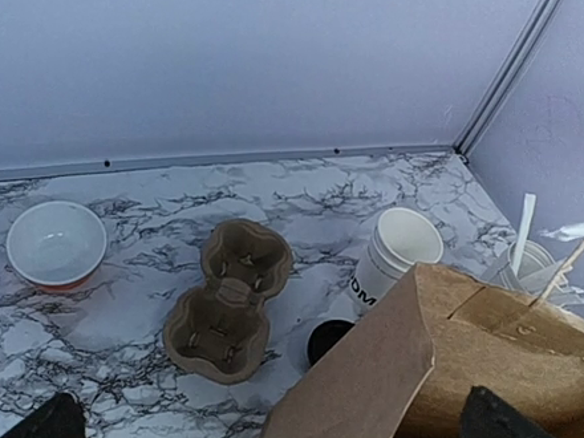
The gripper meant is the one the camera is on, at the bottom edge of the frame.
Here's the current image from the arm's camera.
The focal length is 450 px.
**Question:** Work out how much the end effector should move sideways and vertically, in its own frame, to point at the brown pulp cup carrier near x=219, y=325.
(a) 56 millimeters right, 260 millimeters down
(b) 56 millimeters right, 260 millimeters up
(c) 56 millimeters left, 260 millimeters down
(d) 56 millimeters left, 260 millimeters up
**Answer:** (c) 56 millimeters left, 260 millimeters down

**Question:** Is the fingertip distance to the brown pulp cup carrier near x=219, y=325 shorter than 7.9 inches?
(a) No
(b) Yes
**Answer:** (a) No

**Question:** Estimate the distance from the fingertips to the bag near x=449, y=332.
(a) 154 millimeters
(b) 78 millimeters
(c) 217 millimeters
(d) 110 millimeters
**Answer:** (c) 217 millimeters

